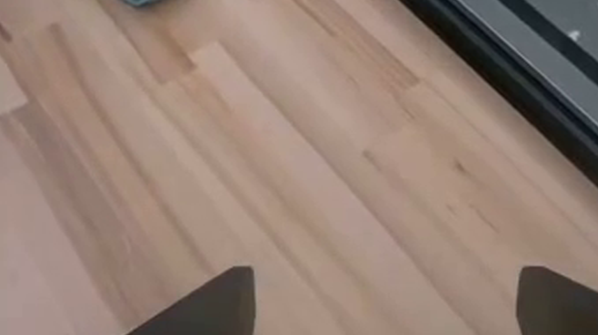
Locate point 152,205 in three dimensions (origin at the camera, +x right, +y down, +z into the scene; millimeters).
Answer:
(-81, 21, 326)

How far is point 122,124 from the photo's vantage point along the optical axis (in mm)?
353

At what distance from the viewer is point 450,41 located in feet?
1.315

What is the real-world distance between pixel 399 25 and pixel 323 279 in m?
0.201

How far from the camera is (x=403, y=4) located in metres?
0.422

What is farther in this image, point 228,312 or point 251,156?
point 251,156

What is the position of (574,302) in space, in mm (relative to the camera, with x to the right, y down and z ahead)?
(42, 21, 84)

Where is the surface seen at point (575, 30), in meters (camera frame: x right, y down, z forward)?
(0.803, -0.396, 1.608)

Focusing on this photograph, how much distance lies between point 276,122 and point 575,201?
19.4cm

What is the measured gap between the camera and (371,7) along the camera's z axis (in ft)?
1.370

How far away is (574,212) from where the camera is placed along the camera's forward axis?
34.0cm

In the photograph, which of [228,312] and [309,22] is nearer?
[228,312]

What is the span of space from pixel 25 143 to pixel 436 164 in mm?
244

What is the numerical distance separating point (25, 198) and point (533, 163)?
0.303 m

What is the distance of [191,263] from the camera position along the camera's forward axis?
31.0 centimetres

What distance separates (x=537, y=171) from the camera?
354 millimetres

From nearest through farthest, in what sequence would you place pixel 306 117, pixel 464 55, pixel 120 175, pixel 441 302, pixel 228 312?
pixel 228 312 → pixel 441 302 → pixel 120 175 → pixel 306 117 → pixel 464 55

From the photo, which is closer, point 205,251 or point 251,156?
point 205,251

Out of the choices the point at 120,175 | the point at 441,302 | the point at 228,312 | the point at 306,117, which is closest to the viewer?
the point at 228,312

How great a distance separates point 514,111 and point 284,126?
0.155 metres

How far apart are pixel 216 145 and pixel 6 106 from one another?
5.01 inches

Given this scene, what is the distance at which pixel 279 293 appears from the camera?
30.4 cm

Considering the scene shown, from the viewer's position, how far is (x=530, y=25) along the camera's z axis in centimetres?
160.8
